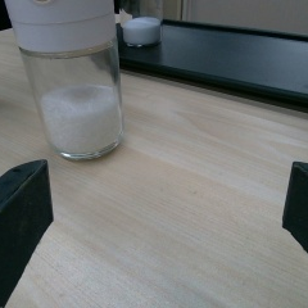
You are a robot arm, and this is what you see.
**Question:** So how far away from us is the white-lidded jar at (73, 90) in this picture (millimeters)? Digits only.
**Answer:** 164

**Question:** how far away is the point at (277, 224) from the camera in this shot
Measure in millimeters. Digits only.
**Answer:** 161

**Question:** From the camera, how far is the point at (217, 178) (millimeters)? Digits only.
**Answer:** 190

**Question:** How far away from the viewer does the point at (155, 157) sit (millimeters)? Digits only.
**Answer:** 208

